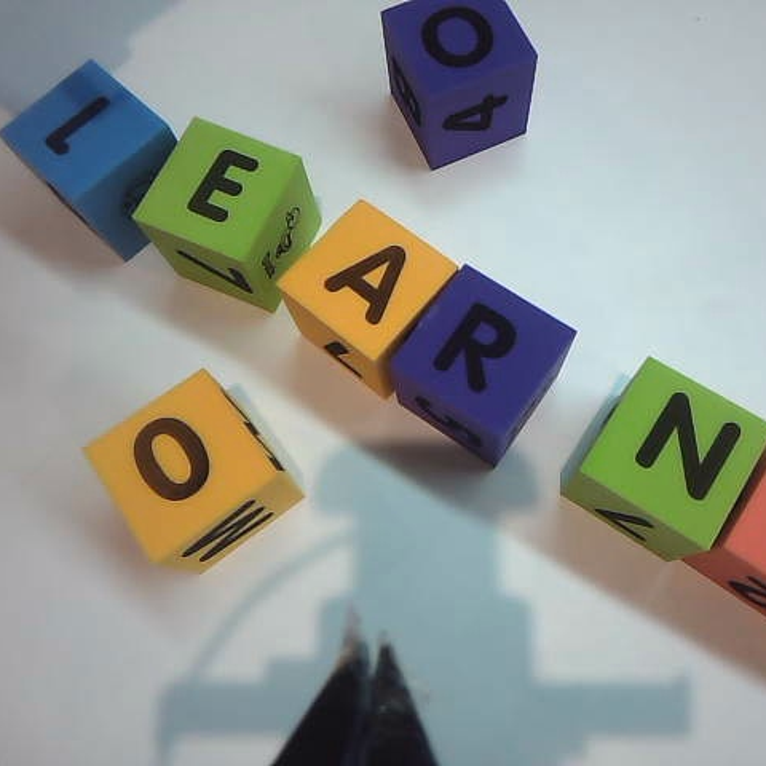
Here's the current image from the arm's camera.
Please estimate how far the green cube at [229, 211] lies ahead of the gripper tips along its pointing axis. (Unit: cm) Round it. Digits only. 21
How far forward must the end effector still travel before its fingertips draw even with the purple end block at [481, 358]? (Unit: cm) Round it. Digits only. 17
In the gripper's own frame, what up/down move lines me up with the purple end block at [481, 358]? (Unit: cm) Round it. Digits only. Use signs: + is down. 5
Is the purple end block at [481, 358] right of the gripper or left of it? right
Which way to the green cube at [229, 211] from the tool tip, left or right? left
